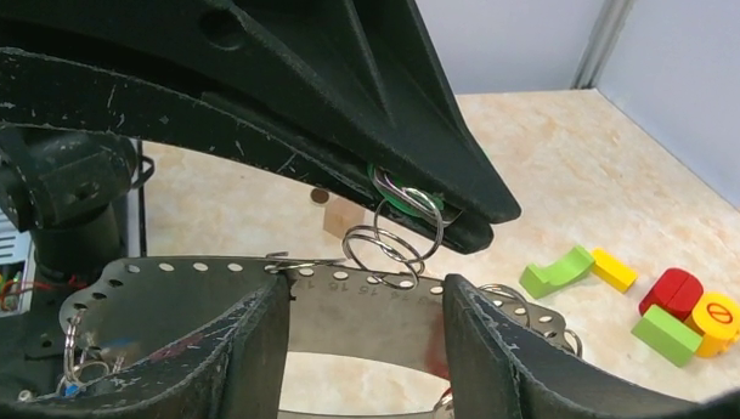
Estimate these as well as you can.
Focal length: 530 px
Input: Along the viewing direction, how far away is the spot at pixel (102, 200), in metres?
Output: That's 0.388 m.
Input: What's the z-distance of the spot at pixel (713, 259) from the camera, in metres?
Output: That's 0.585 m.
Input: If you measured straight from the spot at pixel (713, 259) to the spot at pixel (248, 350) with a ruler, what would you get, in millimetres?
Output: My estimate is 641 mm.
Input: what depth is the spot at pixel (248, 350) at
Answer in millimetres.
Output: Around 96 mm.
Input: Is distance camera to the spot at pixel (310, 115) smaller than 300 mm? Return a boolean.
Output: true
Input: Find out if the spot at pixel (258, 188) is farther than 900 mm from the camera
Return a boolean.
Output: false
